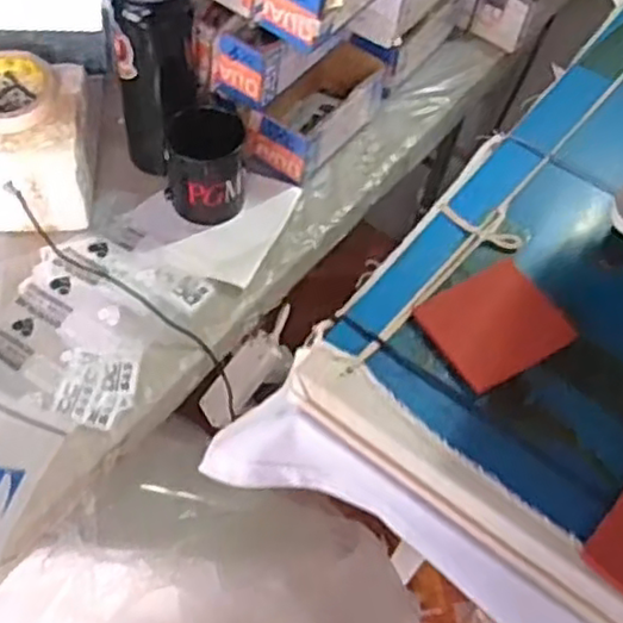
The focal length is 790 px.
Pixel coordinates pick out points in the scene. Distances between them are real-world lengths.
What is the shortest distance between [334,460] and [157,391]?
0.201 metres

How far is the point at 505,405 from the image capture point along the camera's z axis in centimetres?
54.7

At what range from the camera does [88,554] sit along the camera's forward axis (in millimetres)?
717

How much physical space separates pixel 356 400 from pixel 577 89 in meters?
0.381

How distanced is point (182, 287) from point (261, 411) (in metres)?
0.208

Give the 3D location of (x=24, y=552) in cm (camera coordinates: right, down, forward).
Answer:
(-23.9, 20.0, 64.2)

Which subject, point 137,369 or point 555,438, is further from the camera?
point 137,369

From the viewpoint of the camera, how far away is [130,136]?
2.782ft

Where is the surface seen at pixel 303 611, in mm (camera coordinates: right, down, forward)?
(-9, 303, 802)

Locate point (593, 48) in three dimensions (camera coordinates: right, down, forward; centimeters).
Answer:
(27.1, -25.5, 77.7)

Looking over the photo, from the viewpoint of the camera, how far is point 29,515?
648mm

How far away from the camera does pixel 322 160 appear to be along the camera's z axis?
864 millimetres

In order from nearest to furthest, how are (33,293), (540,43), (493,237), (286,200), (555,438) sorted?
(555,438)
(493,237)
(33,293)
(286,200)
(540,43)

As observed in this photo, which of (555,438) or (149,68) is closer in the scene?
(555,438)

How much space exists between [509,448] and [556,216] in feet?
0.718

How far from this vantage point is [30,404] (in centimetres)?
69.7

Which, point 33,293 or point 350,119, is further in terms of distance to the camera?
point 350,119

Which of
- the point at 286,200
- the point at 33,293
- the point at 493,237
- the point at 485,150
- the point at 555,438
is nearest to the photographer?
the point at 555,438

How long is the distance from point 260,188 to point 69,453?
35.0 centimetres

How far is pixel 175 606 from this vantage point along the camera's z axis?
2.655ft

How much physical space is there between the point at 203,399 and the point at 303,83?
38.9 cm

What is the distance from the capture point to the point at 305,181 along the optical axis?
0.865 meters

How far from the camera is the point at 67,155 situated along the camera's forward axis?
0.733m
